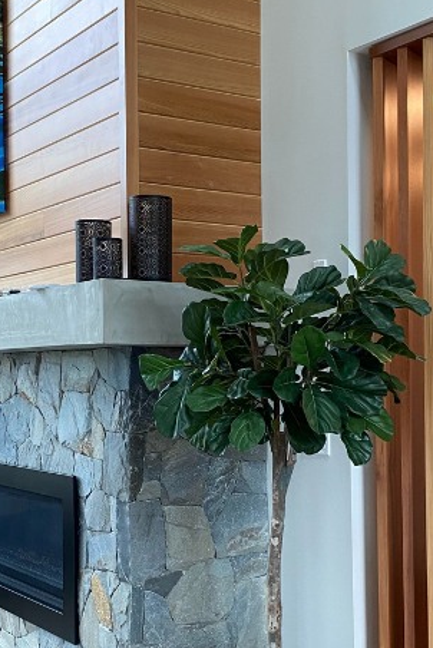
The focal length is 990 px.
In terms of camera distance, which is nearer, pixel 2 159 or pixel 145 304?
pixel 145 304

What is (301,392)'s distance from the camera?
7.84ft

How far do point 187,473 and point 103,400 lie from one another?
0.34 m

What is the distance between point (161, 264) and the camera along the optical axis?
2.85 metres

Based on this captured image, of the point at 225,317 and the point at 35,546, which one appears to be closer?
the point at 225,317

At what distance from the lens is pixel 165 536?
2939mm

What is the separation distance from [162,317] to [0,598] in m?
1.44

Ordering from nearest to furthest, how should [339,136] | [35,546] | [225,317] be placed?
[225,317] < [339,136] < [35,546]

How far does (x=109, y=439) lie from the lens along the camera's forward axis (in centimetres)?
295

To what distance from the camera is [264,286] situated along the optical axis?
2429 millimetres

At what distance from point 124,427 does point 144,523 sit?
0.29 meters

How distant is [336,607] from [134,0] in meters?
1.87

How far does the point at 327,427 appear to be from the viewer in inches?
90.4

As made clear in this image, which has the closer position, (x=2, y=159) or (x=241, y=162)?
(x=241, y=162)

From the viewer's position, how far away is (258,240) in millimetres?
3212

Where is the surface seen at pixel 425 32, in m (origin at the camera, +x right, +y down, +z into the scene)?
(0.55, -0.78, 2.70)

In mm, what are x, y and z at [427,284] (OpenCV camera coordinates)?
(569, -105, 2690)

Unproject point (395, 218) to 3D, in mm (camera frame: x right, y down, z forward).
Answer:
(502, -295, 2818)

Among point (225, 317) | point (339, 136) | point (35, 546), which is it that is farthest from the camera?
point (35, 546)

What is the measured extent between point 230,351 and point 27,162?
1371 millimetres

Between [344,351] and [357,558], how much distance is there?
724 mm

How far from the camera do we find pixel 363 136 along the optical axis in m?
2.89

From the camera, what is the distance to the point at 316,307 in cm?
244
